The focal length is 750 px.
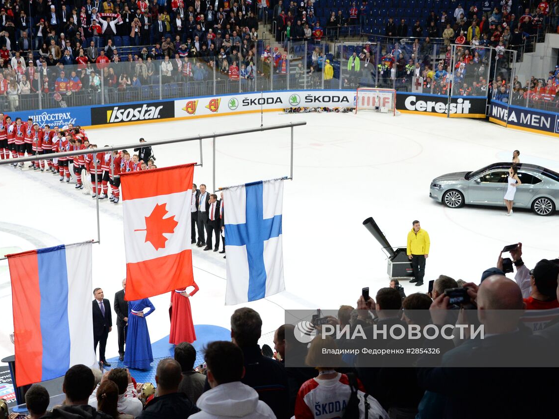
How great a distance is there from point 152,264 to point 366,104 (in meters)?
28.6

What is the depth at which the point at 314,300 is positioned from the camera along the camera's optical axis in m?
14.7

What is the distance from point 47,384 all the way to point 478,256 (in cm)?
1011

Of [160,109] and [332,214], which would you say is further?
[160,109]

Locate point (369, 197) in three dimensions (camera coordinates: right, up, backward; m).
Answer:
(2.66, 0.36, -22.04)

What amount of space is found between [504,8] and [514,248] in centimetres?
3406

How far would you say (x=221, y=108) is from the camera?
35489 millimetres

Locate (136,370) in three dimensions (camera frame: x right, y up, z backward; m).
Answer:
(-2.26, -2.54, -11.84)

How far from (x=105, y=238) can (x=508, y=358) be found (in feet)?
50.3

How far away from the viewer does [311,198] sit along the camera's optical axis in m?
21.8

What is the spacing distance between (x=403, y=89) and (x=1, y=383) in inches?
1134

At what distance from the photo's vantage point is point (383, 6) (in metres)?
42.1

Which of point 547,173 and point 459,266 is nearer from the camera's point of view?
point 459,266

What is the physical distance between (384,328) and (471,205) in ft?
53.7

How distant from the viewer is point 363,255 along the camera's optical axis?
17.3 metres

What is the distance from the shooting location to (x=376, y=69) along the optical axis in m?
37.2

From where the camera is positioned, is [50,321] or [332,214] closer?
[50,321]

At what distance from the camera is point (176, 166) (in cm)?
962

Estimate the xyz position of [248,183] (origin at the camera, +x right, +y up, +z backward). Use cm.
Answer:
(-42, 36, -1020)

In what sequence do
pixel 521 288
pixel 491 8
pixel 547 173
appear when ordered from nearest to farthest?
pixel 521 288 < pixel 547 173 < pixel 491 8

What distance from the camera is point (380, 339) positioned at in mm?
5639

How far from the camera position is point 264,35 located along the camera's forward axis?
41.0m

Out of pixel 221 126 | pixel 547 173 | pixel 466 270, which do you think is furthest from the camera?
pixel 221 126
